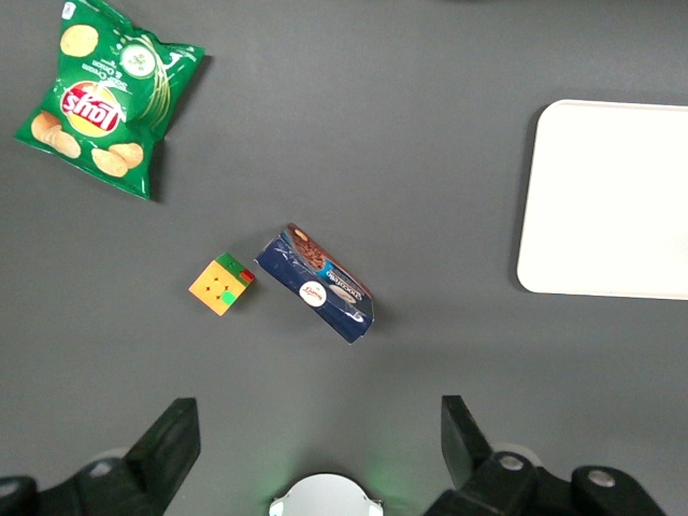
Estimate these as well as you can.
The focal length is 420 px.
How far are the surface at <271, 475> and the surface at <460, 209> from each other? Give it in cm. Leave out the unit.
50.2
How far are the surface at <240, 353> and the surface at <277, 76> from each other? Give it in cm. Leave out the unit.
37.5
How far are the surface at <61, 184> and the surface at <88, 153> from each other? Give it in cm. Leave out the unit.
9.0
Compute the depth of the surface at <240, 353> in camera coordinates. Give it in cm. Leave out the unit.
60.3
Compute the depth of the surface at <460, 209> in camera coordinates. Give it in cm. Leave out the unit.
53.6
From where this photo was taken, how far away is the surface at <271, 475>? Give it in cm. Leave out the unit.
65.9
